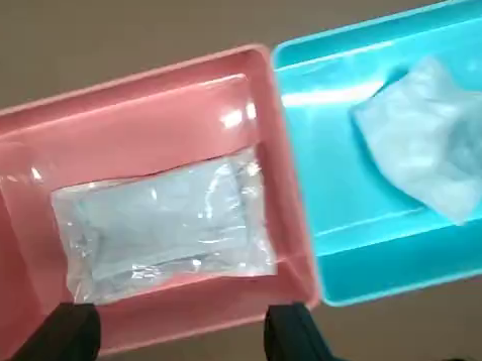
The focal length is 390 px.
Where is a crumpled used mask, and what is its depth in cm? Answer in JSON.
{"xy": [432, 149], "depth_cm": 42.6}
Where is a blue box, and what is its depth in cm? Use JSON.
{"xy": [335, 116], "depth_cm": 43.1}
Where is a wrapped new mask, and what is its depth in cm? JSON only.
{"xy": [164, 229], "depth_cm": 42.1}
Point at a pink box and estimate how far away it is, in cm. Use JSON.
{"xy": [124, 135], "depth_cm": 43.3}
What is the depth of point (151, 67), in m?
0.421
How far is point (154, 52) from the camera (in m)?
0.419
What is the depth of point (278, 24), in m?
0.414
